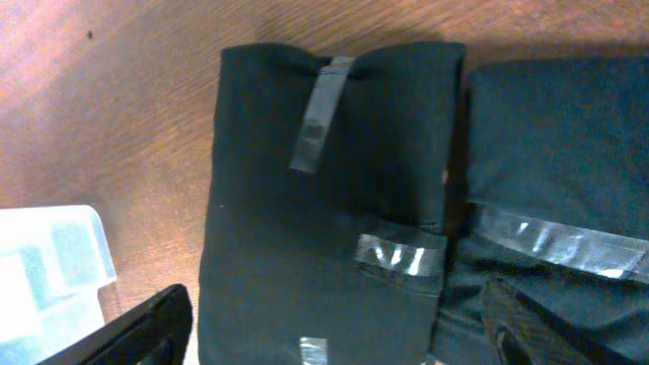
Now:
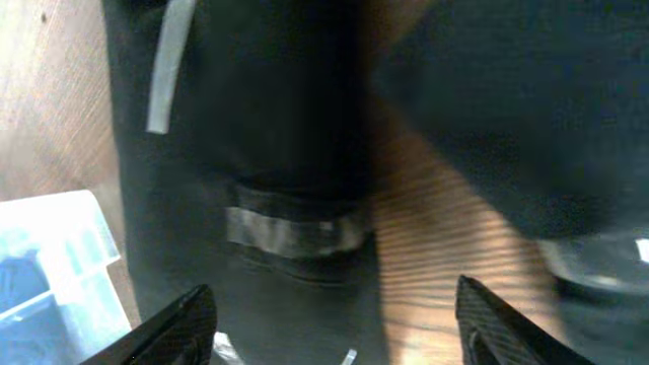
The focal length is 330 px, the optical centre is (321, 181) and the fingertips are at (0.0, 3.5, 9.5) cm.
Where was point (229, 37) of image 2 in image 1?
[378, 111]
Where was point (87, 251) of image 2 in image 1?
[81, 268]
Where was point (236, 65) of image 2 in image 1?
[384, 134]
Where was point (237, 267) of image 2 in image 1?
[355, 281]
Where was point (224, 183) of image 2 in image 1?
[363, 215]
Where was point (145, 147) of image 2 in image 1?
[280, 180]
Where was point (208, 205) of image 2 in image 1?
[343, 232]
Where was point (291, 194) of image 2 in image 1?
[421, 227]
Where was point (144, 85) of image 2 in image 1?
[286, 132]
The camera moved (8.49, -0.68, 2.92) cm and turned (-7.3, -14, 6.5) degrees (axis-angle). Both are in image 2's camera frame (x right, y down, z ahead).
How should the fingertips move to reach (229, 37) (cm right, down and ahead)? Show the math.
Match in image 1: (378, 111)
Lens distortion: small
Corrected for the turn = (378, 111) rotated by (7.3, 14, -6.5) degrees = (458, 47)
Parallax in x = 458 - 229 = 229 px
Pixels from centre = 458 - 321 = 137 px
Depth = (focal length × move right - pixels from centre × move ahead) / parallax = (330 × 8.49 - 137 × 2.92) / 229 = (2801.7 - 400.04) / 229 = 2401.66 / 229 = 10.5 cm
Right of the camera = (x - centre x) × depth / focal length = (229 - 321) × 10.5 / 330 = -2.9 cm
Down from the camera = (y - centre y) × depth / focal length = (37 - 181) × 10.5 / 330 = -4.6 cm
From the fingertips = (right, down, depth) - fingertips = (-2.9, -4.6, 10.5) - (0.0, 3.5, 9.5) = (-2.9, -8.1, 1.0) cm
Would the fingertips close on that exact spot? no
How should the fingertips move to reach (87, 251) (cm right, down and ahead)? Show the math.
Match in image 1: (81, 268)
Lens distortion: small
Corrected for the turn = (81, 268) rotated by (7.3, 14, -6.5) degrees = (199, 235)
Parallax in x = 199 - 87 = 112 px
Pixels from centre = 199 - 321 = -122 px
Depth = (focal length × move right - pixels from centre × move ahead) / parallax = (330 × 8.49 - (-122) × 2.92) / 112 = (2801.7 - (-356.24)) / 112 = 3157.94 / 112 = 28.2 cm
Right of the camera ≈ -20.2 cm
Down from the camera ≈ 6.1 cm
From the fingertips = (right, down, depth) - fingertips = (-20.2, 6.1, 28.2) - (0.0, 3.5, 9.5) = (-20.2, 2.6, 18.7) cm
Would the fingertips close on that exact spot? no
